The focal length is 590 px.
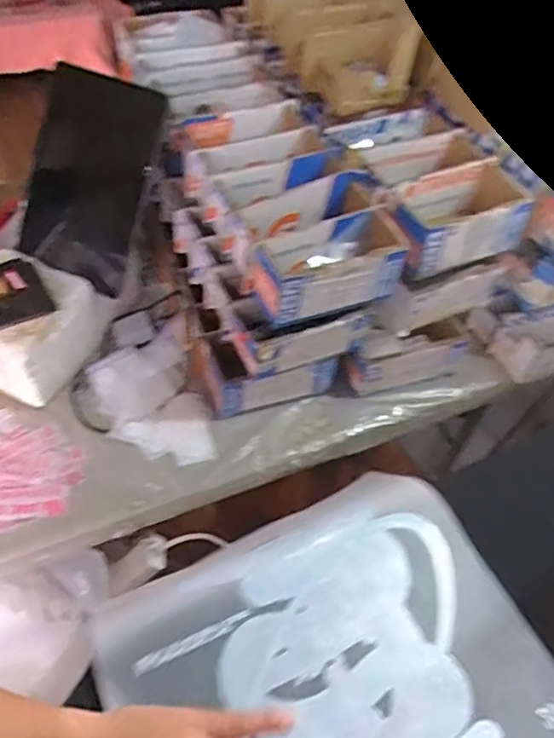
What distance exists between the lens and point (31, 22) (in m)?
1.27

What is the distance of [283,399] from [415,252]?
243mm

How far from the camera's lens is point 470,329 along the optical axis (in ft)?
2.80

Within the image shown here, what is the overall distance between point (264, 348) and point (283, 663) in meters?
0.31

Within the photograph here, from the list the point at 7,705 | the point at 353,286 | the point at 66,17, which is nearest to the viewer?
the point at 7,705

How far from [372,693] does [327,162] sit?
56.3 cm

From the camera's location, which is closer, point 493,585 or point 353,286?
point 493,585

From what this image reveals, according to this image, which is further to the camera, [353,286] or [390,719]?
[353,286]

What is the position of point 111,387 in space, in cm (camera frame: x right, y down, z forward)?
(-21.6, 2.4, 77.2)

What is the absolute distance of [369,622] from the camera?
0.48 metres

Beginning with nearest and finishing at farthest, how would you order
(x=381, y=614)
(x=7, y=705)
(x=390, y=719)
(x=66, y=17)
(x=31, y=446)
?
(x=7, y=705) < (x=390, y=719) < (x=381, y=614) < (x=31, y=446) < (x=66, y=17)

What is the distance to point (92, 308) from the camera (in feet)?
2.51

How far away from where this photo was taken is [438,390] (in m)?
0.81

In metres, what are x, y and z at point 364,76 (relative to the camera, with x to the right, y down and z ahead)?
(0.111, -0.373, 0.754)

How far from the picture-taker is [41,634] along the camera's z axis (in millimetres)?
650

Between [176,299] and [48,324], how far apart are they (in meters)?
0.19

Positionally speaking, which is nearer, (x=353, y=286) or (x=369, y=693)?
(x=369, y=693)

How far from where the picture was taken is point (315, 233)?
2.158ft

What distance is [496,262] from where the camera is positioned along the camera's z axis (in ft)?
2.46

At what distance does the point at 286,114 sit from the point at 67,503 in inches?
22.71

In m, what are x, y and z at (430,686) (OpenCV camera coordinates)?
(0.117, 0.242, 0.452)

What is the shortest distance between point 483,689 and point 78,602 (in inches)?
17.17

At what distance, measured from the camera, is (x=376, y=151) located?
76.0cm
